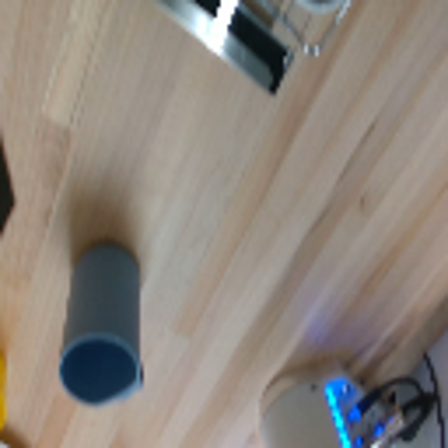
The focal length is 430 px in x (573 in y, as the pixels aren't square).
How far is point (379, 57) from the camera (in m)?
0.422
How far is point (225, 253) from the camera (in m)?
0.510
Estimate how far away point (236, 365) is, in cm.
60.7
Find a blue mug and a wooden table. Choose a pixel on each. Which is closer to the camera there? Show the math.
Blue mug: at (103, 323), depth ≈ 41.9 cm
Wooden table: at (264, 229), depth ≈ 50.1 cm
Comparison: 41.9 < 50.1
Closer: blue mug
